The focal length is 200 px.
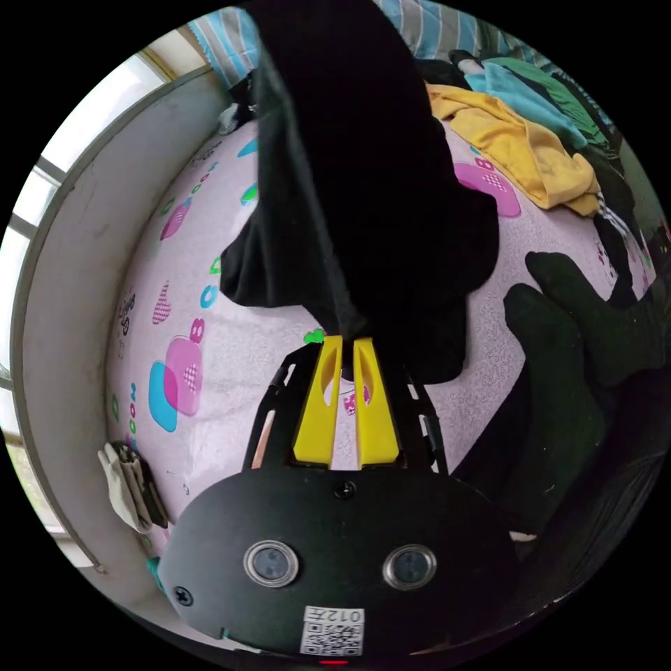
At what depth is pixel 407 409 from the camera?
0.253ft

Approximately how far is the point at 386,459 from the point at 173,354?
397 mm

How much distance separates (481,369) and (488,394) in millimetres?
30

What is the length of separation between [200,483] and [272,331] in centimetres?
30.4

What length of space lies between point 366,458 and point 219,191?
1.896 ft

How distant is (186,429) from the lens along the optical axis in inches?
10.22

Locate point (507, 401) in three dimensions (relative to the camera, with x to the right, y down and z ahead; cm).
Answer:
(18.8, 6.7, 16.5)

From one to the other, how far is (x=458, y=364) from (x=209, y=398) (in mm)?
336

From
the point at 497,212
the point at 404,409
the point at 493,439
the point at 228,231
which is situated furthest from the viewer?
the point at 228,231

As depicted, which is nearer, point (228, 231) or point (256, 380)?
point (256, 380)

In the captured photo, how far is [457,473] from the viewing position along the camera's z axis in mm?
162

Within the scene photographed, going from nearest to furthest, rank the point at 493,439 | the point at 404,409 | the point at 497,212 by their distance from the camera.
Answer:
1. the point at 404,409
2. the point at 493,439
3. the point at 497,212

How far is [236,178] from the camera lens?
33.9 centimetres

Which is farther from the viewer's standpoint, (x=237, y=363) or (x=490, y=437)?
(x=237, y=363)

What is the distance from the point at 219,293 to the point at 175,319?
0.423ft

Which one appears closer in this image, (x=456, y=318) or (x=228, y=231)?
(x=456, y=318)

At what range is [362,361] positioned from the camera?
0.354 feet

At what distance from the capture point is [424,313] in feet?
0.658

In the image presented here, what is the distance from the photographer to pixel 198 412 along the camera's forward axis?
0.257 meters

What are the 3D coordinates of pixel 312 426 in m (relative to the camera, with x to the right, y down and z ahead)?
(-0.010, 0.033, 0.071)

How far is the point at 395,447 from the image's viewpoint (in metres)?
0.064

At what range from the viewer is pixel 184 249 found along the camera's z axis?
0.333m

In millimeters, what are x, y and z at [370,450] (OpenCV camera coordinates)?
(11, 39, 63)
